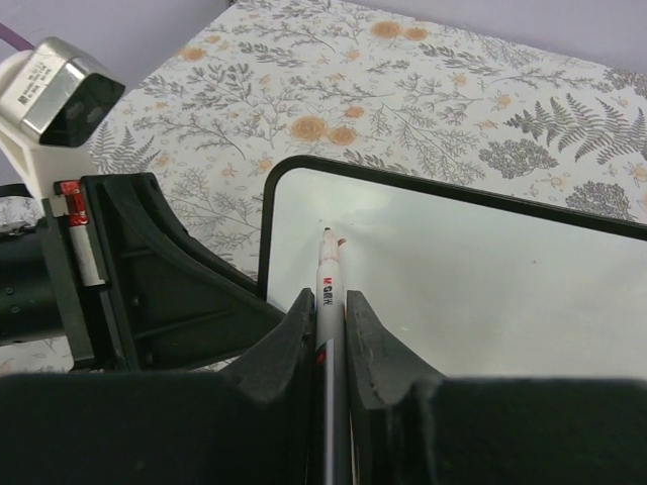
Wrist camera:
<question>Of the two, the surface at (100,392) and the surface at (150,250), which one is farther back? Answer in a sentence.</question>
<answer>The surface at (150,250) is more distant.</answer>
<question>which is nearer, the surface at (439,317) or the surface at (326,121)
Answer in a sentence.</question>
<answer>The nearer one is the surface at (439,317).</answer>
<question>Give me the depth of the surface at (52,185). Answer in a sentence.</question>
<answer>Its depth is about 197 mm.</answer>
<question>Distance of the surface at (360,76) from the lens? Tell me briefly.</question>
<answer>Approximately 527 mm.</answer>
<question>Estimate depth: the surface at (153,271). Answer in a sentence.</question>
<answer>I'd estimate 216 mm.</answer>
